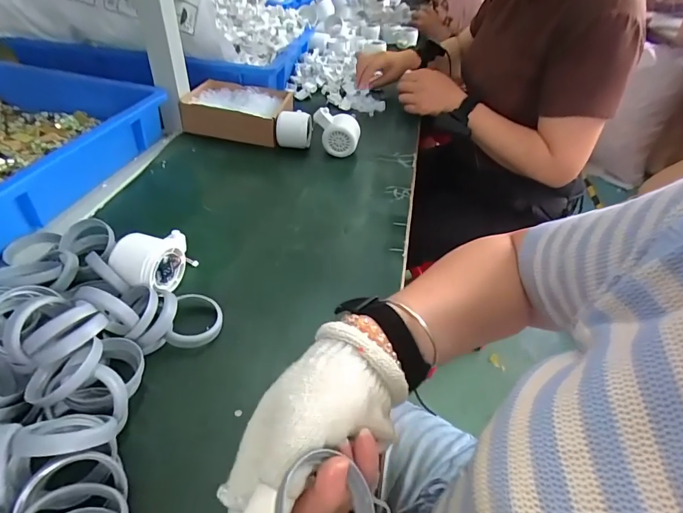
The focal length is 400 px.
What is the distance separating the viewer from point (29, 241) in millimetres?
468

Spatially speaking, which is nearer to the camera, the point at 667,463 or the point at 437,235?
the point at 667,463

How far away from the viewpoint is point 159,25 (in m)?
0.635

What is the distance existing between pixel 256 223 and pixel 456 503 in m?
0.377

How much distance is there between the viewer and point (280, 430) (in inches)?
8.87

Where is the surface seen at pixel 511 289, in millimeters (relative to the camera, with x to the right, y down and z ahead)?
(147, 28, 343)

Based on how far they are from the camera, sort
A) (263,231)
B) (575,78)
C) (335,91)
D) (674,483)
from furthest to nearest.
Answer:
(335,91) > (575,78) > (263,231) > (674,483)

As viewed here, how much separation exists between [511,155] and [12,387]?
78.6cm

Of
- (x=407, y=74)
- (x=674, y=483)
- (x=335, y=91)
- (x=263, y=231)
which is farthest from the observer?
(x=335, y=91)

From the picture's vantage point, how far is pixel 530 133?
0.734 m

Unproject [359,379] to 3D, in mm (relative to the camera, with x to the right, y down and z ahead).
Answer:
(11, 76, 247)

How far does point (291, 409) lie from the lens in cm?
22.8

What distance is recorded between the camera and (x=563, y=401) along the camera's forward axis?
0.658ft

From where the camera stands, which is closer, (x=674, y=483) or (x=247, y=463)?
(x=674, y=483)

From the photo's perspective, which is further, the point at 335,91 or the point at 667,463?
the point at 335,91

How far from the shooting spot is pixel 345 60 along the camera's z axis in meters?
1.072

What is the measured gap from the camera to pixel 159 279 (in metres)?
0.418

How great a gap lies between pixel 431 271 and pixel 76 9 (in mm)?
866

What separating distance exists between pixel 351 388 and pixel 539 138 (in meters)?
0.670

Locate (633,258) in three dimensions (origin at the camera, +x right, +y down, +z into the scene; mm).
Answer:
(166, 1, 224)

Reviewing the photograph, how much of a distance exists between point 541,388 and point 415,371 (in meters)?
0.091

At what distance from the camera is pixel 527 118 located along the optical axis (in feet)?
2.483

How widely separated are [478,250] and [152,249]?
336 millimetres
